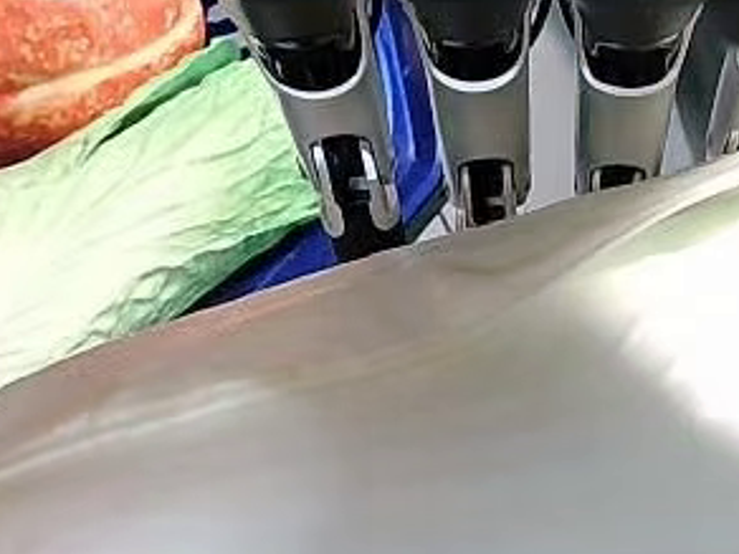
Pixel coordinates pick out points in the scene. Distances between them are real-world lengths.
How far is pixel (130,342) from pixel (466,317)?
1.9 inches

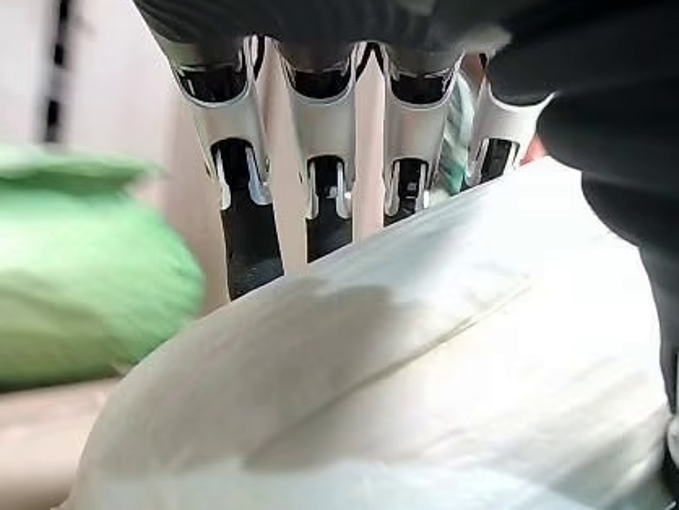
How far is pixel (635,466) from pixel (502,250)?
1.8 inches

